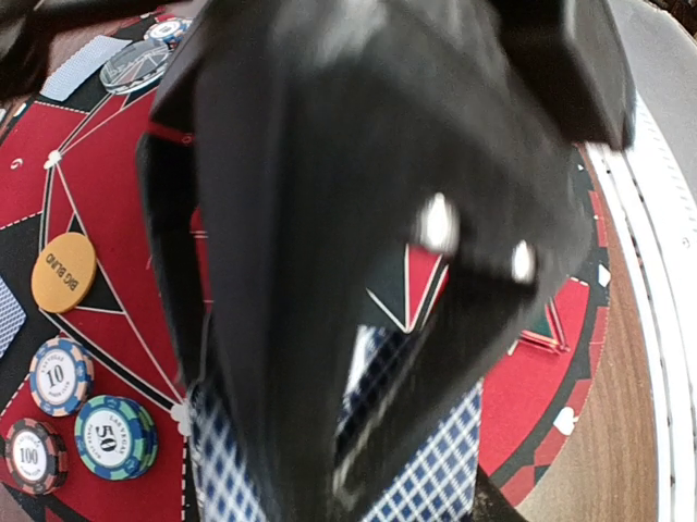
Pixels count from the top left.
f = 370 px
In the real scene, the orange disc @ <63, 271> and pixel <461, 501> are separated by 0.215m, point to point.
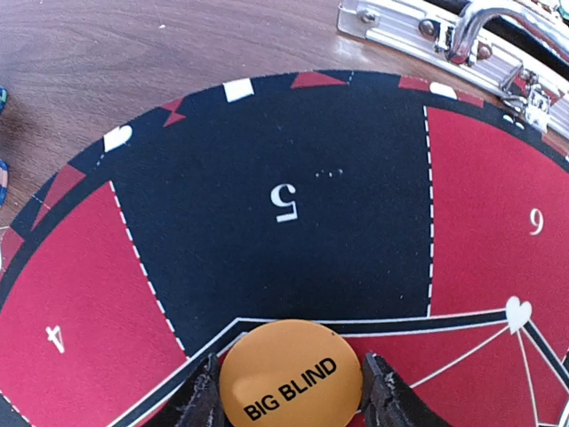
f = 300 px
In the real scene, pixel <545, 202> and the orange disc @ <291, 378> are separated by 0.138m, point to point.
